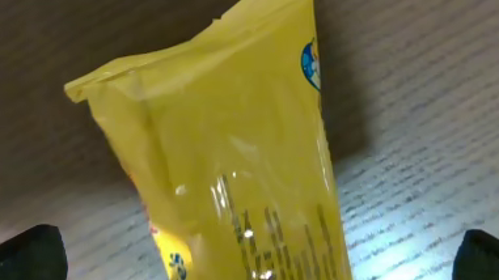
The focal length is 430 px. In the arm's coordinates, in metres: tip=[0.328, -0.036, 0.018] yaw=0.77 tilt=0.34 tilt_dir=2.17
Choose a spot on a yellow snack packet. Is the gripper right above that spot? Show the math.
Yellow snack packet: pixel (206, 105)
Where the gripper would land: (253, 250)
Gap right in the picture ≈ -0.010 m
Gap up in the picture ≈ 0.033 m
Picture right, in the arm's axes = (cos(yaw), sin(yaw)) = (cos(0.77), sin(0.77)) = (0.718, 0.696)
Picture up, in the arm's axes = (-sin(yaw), cos(yaw)) = (-0.696, 0.718)
Move = gap right * picture right + gap up * picture up = -0.010 * (0.718, 0.696) + 0.033 * (-0.696, 0.718) = (-0.030, 0.017) m
Goal = tip + move = (0.328, -0.036) + (-0.030, 0.017) = (0.298, -0.019) m
Distance to move = sqrt((-0.030)^2 + 0.017^2) = 0.034 m
Lined up (within 0.02 m)? 0.034 >= 0.02, so no
